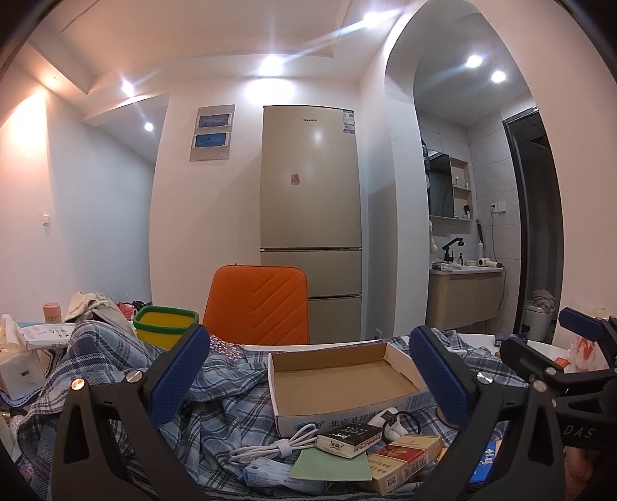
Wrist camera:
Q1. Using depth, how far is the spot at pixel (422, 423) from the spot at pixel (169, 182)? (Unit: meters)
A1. about 1.93 meters

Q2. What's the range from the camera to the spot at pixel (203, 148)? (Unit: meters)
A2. about 1.54 meters

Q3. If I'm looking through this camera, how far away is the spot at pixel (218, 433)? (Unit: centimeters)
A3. about 22 centimeters

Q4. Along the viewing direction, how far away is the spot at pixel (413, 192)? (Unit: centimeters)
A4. about 130 centimeters

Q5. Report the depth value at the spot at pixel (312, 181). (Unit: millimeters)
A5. about 1148 millimeters

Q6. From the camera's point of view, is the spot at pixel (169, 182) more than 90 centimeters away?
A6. yes

